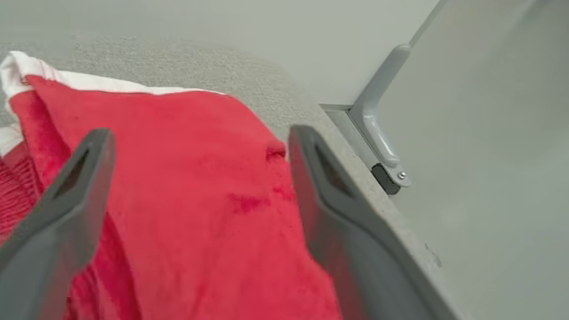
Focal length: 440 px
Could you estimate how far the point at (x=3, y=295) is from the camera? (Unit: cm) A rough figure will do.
6 cm
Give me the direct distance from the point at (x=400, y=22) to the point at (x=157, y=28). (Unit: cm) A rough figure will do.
45 cm
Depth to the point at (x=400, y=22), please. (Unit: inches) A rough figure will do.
33 in
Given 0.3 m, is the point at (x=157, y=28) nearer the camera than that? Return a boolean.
False
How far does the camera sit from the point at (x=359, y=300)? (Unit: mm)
76 mm
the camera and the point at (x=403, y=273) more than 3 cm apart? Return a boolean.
True
